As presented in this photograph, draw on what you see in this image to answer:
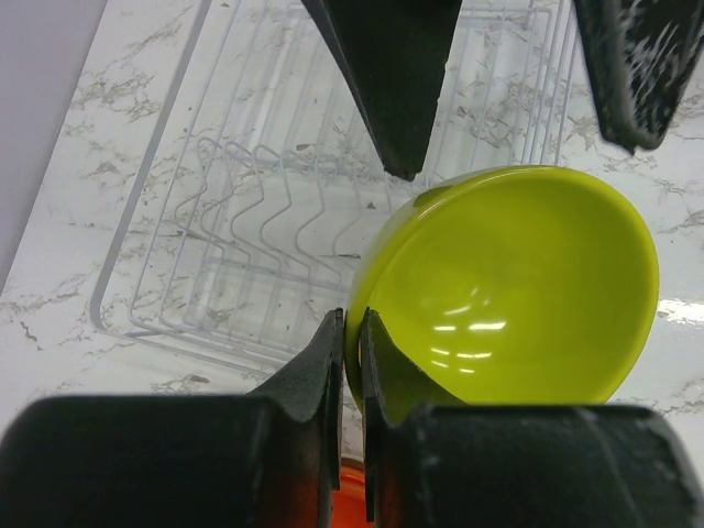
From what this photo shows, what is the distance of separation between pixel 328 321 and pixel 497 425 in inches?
3.82

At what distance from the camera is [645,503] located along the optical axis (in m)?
0.030

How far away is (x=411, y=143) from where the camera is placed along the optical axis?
0.165 meters

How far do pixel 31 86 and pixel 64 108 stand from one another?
1.64 inches

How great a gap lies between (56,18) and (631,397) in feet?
2.336

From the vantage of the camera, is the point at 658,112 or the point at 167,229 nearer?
the point at 658,112

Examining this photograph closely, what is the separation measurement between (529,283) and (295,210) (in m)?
0.289

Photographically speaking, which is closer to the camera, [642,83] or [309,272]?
[642,83]

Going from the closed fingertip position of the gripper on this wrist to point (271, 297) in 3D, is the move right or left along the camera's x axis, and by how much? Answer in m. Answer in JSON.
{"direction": "left", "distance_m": 0.082}

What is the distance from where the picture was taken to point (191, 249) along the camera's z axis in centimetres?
44.2

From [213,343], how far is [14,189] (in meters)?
0.307

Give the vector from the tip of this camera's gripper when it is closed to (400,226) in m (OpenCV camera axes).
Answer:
(0.014, -0.030, -0.025)

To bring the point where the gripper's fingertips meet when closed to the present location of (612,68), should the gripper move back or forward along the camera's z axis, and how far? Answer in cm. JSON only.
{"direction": "back", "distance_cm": 7.2}

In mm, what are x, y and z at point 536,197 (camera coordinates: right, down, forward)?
(62, -24, 150)

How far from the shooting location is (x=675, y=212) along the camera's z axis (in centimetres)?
35.8

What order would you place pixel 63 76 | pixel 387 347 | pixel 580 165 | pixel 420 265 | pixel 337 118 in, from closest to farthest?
pixel 387 347 → pixel 420 265 → pixel 580 165 → pixel 337 118 → pixel 63 76

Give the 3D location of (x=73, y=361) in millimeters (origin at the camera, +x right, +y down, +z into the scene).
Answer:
(-294, 99, 439)

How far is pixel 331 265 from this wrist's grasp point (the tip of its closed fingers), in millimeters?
260

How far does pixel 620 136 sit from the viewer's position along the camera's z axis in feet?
0.271

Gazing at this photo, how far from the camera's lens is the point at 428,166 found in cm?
41.2

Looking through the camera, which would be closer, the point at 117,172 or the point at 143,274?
the point at 143,274

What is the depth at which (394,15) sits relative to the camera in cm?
15.6

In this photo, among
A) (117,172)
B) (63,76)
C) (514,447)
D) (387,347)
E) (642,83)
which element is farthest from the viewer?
(63,76)

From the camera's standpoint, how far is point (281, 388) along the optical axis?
8.1cm

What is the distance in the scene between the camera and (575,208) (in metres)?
0.147

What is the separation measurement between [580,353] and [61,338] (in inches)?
19.30

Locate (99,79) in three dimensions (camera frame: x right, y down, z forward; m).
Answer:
(-0.320, -0.230, 0.527)
